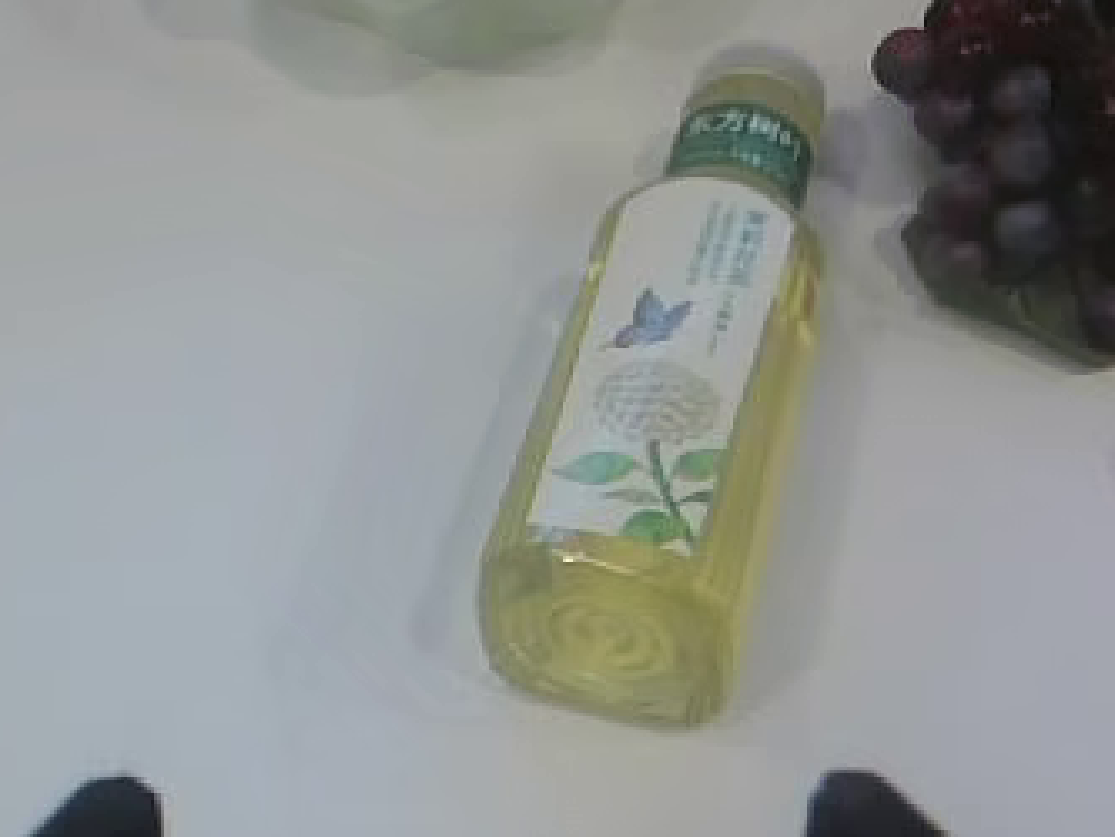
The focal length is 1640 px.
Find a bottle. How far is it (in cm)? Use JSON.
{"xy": [634, 517], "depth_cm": 35.8}
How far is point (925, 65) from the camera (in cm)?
46.2
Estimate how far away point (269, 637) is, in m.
0.417
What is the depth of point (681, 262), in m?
0.407
